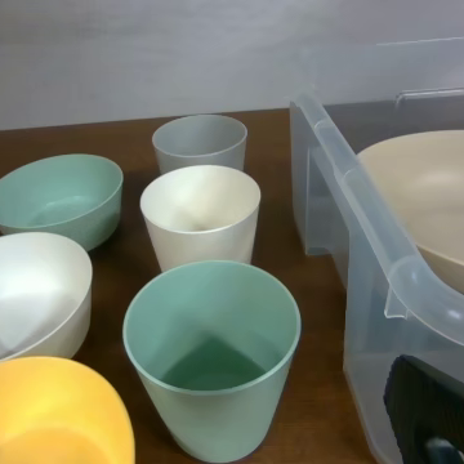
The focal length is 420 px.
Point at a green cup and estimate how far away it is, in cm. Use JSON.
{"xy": [212, 317], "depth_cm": 23.2}
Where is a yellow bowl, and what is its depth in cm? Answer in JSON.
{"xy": [59, 423], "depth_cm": 23.3}
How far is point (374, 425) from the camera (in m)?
0.22
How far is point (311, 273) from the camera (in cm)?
31.9
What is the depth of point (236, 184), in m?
0.29
